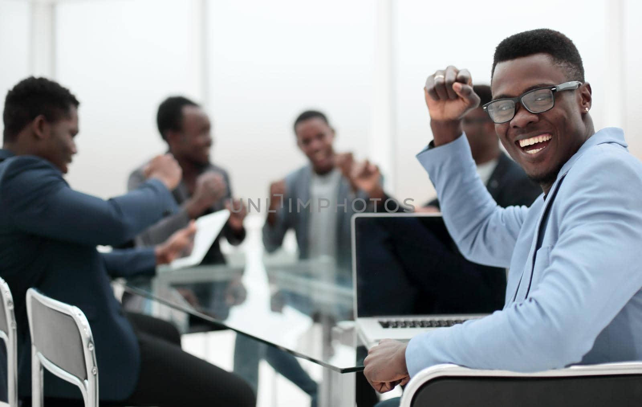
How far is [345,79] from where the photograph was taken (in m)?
4.05

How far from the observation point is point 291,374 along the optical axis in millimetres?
2441

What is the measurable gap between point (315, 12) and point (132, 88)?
1.50 metres

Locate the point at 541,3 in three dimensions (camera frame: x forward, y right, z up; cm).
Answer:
(201, 80, 72)

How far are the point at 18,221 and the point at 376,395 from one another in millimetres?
1141

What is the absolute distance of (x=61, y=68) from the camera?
309 cm

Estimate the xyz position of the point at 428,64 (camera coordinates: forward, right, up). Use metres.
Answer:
(2.68, 0.52, 0.67)

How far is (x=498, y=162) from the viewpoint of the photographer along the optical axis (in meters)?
1.80

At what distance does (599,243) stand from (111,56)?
13.2ft

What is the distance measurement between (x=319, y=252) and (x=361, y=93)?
1.69m

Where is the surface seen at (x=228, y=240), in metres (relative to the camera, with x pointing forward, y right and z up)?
(2.71, -0.45, -0.18)

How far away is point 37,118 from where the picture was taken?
1492mm

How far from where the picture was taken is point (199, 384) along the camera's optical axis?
1515 mm

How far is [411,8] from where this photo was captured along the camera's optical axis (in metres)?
3.70

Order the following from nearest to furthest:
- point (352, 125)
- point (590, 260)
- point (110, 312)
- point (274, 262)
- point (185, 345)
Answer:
1. point (590, 260)
2. point (110, 312)
3. point (274, 262)
4. point (185, 345)
5. point (352, 125)

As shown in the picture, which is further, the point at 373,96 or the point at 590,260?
the point at 373,96

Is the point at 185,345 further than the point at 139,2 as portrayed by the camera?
No

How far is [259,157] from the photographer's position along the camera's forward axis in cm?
442

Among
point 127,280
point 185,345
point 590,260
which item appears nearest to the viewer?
point 590,260

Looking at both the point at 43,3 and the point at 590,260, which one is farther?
the point at 43,3

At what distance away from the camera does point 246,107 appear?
4387 mm

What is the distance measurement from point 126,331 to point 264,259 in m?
1.35

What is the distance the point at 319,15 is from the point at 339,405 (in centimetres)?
339
